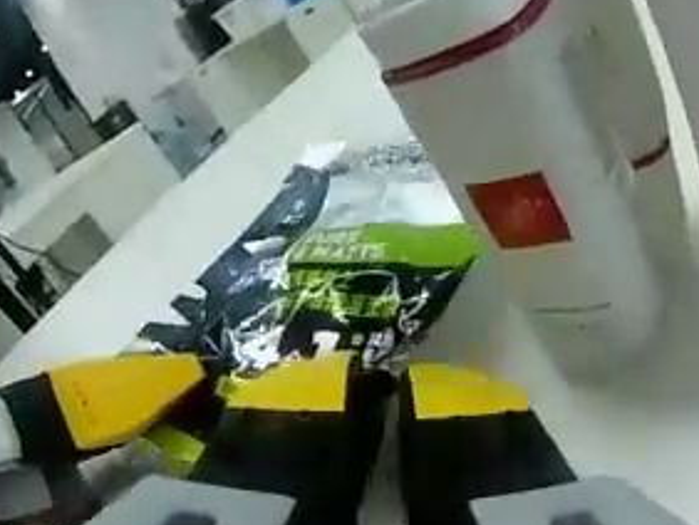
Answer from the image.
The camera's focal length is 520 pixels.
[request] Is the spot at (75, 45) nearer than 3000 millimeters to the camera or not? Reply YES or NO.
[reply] NO.
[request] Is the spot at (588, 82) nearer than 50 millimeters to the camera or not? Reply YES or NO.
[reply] NO.
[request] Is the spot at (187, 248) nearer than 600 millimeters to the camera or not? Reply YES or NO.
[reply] YES.
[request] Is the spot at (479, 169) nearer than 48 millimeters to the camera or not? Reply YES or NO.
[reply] NO.
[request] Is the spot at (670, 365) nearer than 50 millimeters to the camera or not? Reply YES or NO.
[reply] NO.
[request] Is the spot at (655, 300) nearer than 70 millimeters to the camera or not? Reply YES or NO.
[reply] NO.
